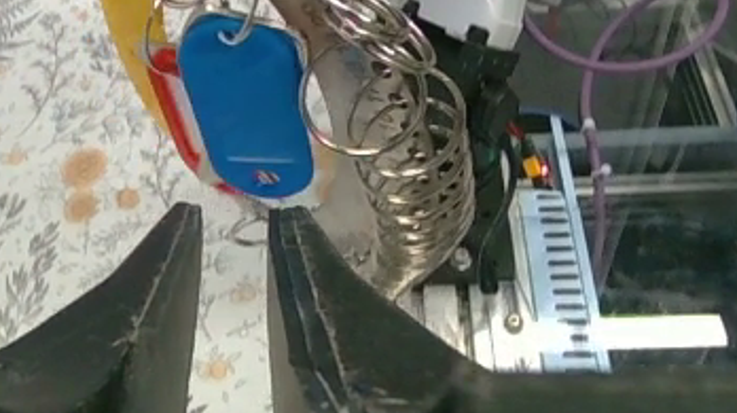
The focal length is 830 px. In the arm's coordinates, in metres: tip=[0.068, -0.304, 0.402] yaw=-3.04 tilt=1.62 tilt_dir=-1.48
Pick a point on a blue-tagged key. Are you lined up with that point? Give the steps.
Blue-tagged key: pixel (240, 83)
Spot straight below the gripper: below the picture
Gap right in the picture ~ 0.006 m
Gap up in the picture ~ 0.012 m
Picture right, in the arm's axes = (cos(yaw), sin(yaw)) = (cos(-3.04), sin(-3.04)) = (-0.995, -0.101)
Picture up, in the arm's axes = (-sin(yaw), cos(yaw)) = (0.101, -0.995)
Move = gap right * picture right + gap up * picture up = 0.006 * (-0.995, -0.101) + 0.012 * (0.101, -0.995) = (-0.005, -0.013) m
New position = tip + move = (0.068, -0.304) + (-0.005, -0.013) = (0.063, -0.317) m
Distance to move = sqrt((-0.005)**2 + (-0.013)**2) = 0.014 m
Lined up (within 0.02 m)? 0.014 < 0.02, so yes
